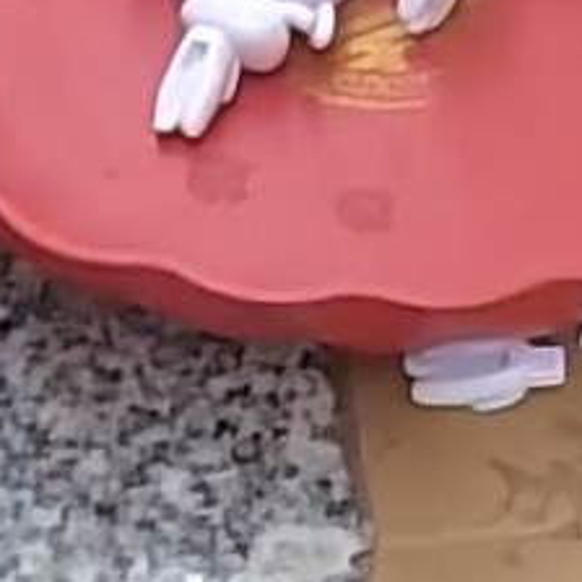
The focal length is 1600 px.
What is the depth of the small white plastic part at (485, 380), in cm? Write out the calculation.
Edge pixels: (407, 379), (567, 368)
Physical size: about 3.0 cm
Size in pixels = sqrt((567 - 407)^2 + (379 - 368)^2) = 160 px
Depth = focal length * physical size / size in pixels = 1600 * 3.0 / 160 = 30.0 cm
